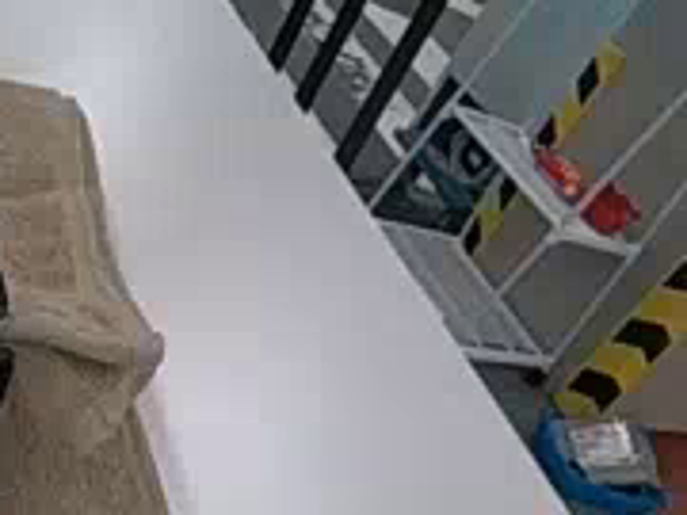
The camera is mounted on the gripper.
Q: Which is at a greater distance from the camera, the spot at [135, 181] or the spot at [639, 276]?
A: spot at [639, 276]
Q: Which has the lower depth value, the spot at [624, 93] or the spot at [257, 379]?
A: spot at [257, 379]
Q: Could you estimate how far the spot at [326, 162] is from the camera? Give it in inches.
A: 24.2
